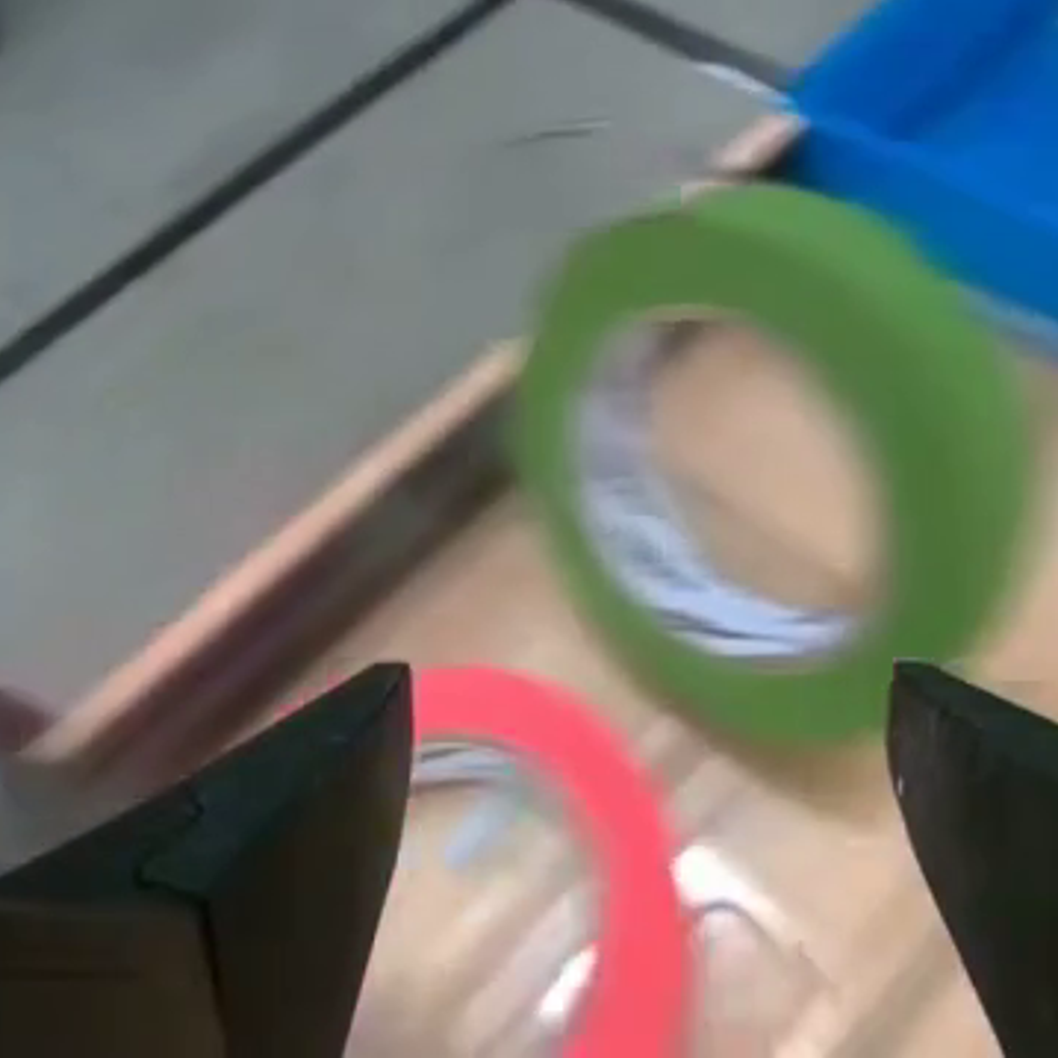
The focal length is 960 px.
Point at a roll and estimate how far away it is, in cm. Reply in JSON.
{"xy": [761, 257], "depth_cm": 16.7}
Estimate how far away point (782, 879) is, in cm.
22.5
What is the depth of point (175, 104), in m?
1.892
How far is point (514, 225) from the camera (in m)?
1.553
